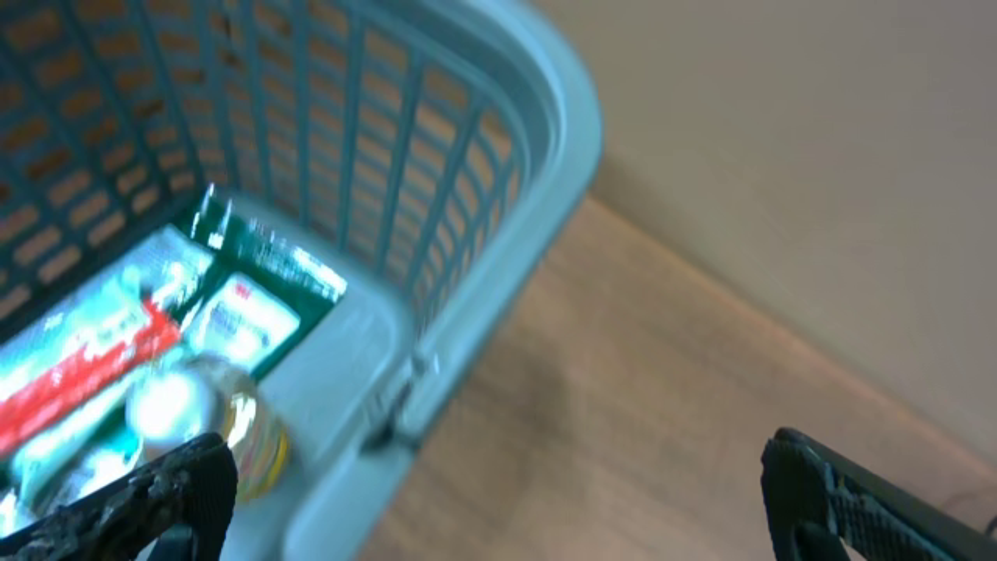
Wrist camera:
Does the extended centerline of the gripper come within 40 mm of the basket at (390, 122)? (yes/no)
No.
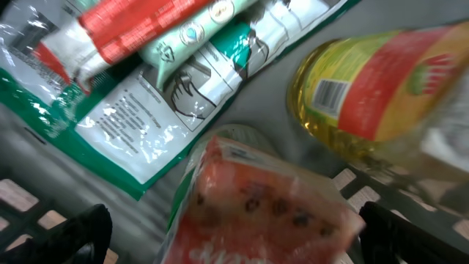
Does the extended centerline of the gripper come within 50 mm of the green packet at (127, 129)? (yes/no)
No.
